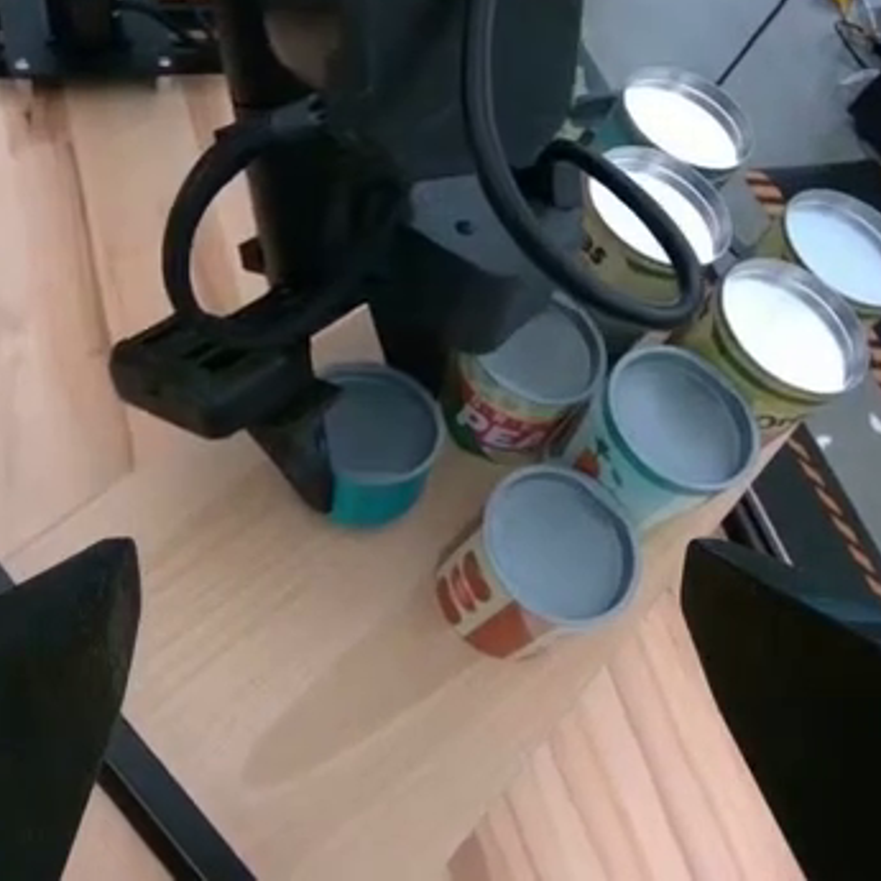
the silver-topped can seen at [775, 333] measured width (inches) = 2.5
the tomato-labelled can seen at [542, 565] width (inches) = 3.2
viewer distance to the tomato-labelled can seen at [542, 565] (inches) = 12.3
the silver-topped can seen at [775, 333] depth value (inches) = 13.2
